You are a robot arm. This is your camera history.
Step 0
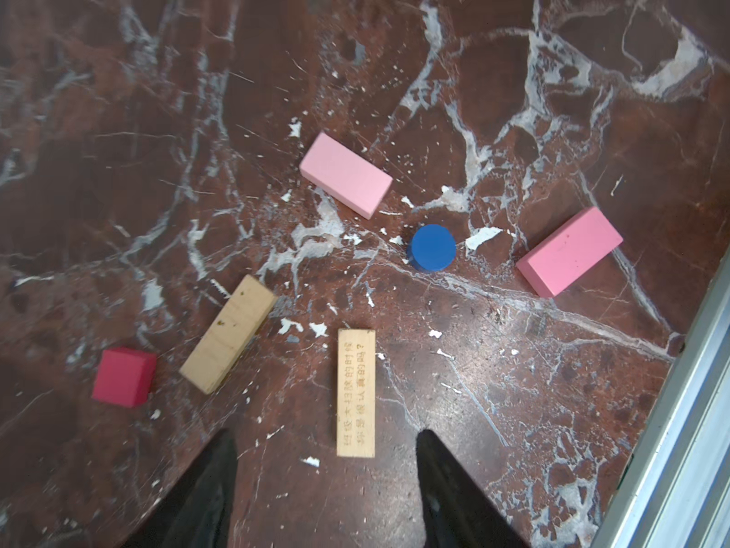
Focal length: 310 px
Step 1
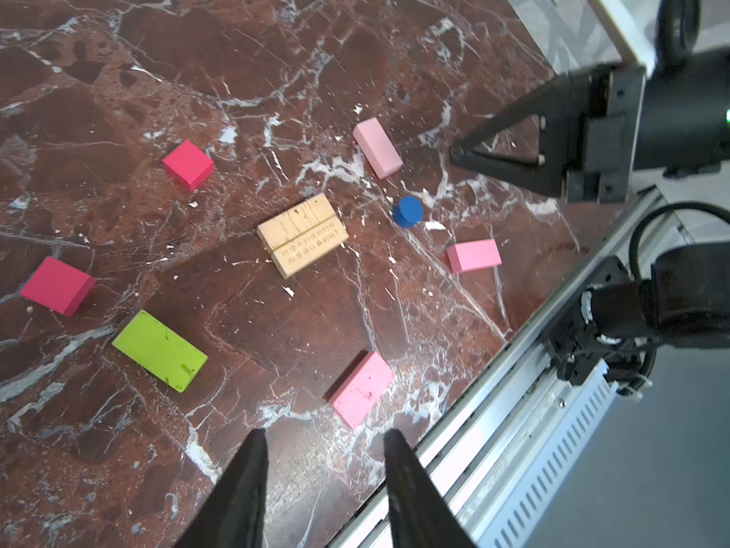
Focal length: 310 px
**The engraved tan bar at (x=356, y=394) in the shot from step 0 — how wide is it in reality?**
In reality, the engraved tan bar at (x=356, y=394) in the shot from step 0 is 25 mm wide.

